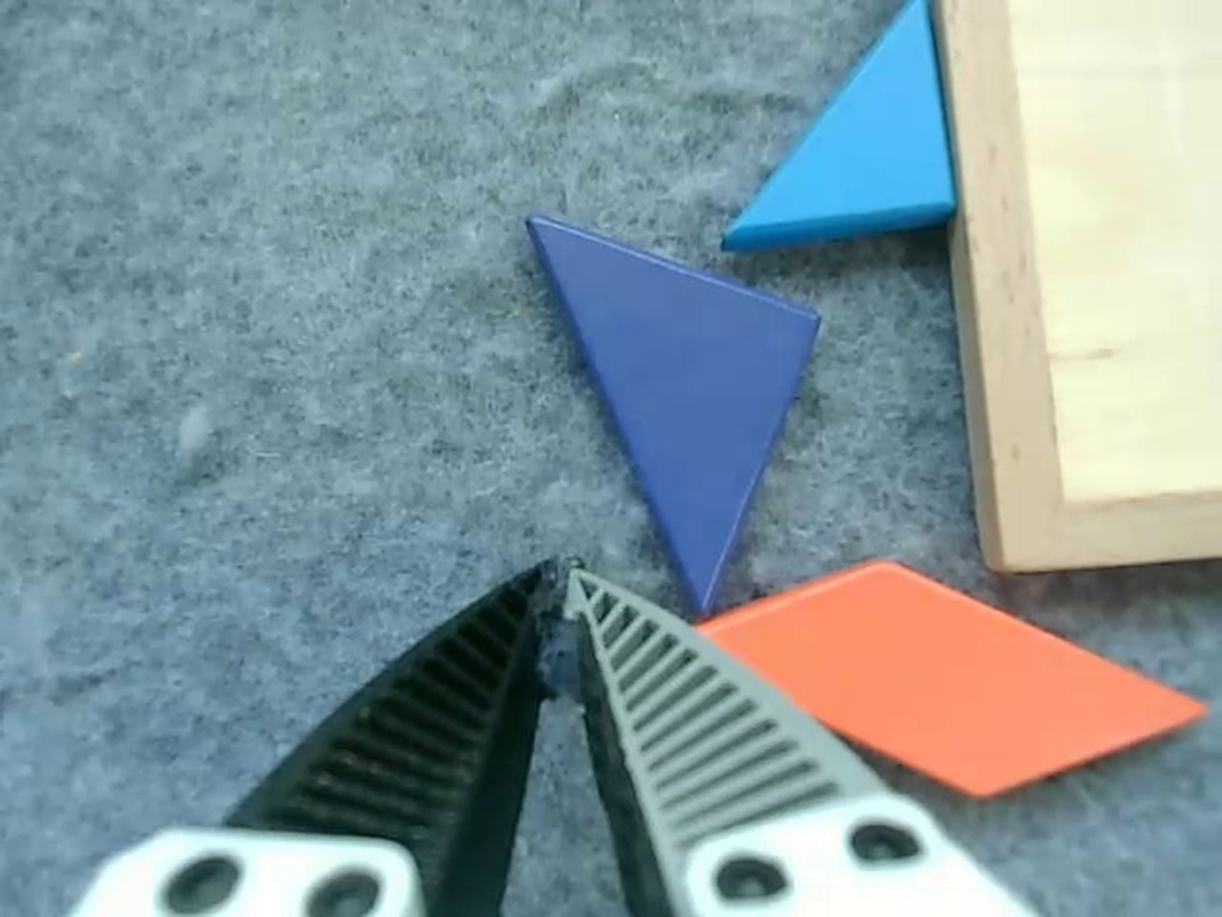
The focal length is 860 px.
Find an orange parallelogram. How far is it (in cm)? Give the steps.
Pixel: (936, 679)
Endpoints: (909, 764), (982, 604)
Apparent span = √((982 − 909)² + (764 − 604)²) = 176 px
Real span ≈ 2.4 cm
Depth = focal length × real span / apparent span = 860 × 2.4 / 176 = 11.7 cm
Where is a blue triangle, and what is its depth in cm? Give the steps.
Pixel: (697, 358)
Endpoints: (614, 416), (816, 326)
Apparent span = √((816 − 614)² + (416 − 326)²) = 221 px
Real span ≈ 3.2 cm
Depth = focal length × real span / apparent span = 860 × 3.2 / 221 = 12.5 cm
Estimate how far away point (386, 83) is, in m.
0.14
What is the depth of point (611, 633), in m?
0.11
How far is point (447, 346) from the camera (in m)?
0.14
